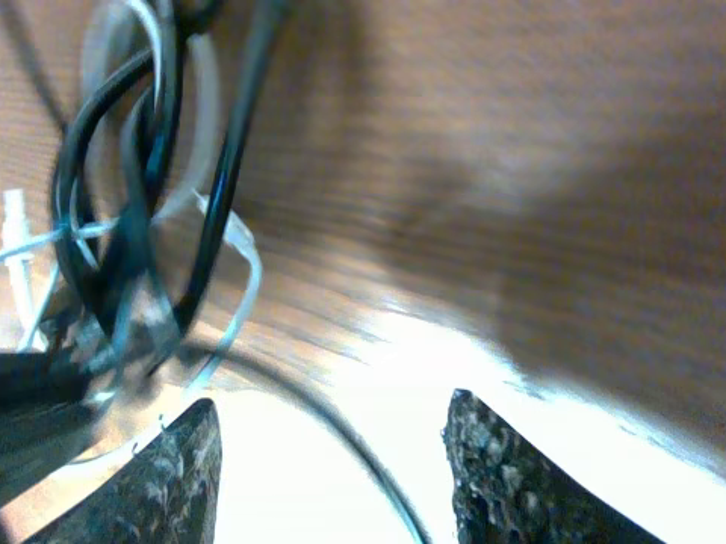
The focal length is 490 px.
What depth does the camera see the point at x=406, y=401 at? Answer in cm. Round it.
Depth: 13 centimeters.

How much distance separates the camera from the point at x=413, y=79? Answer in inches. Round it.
Its depth is about 4 inches.

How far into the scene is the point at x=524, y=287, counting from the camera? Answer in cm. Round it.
Roughly 11 centimeters.

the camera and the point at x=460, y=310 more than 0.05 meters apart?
Yes

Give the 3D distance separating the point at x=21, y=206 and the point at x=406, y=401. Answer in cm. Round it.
Estimated: 21 centimeters.

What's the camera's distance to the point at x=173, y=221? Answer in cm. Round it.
The point at x=173, y=221 sits about 17 centimeters away.

